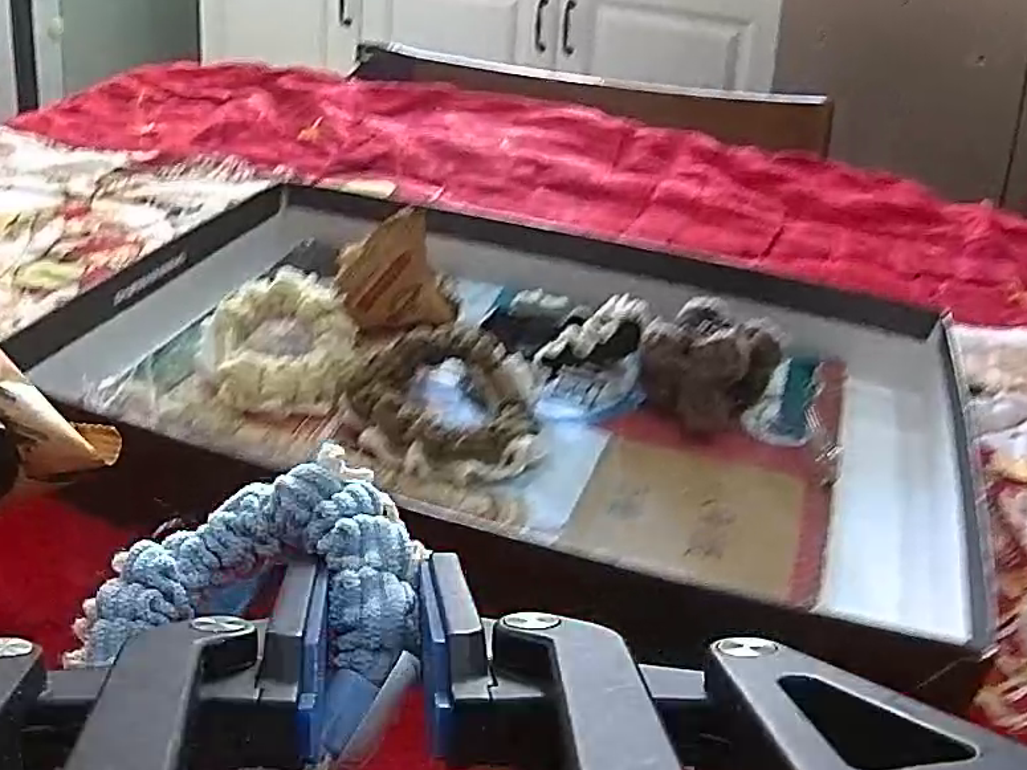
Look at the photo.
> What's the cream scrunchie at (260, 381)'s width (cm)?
5.9 cm
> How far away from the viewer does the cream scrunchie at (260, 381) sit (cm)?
35.3 cm
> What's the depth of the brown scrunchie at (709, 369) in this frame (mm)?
343 mm
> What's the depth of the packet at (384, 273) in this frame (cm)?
39.9 cm
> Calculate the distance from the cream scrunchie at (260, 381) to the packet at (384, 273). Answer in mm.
77 mm
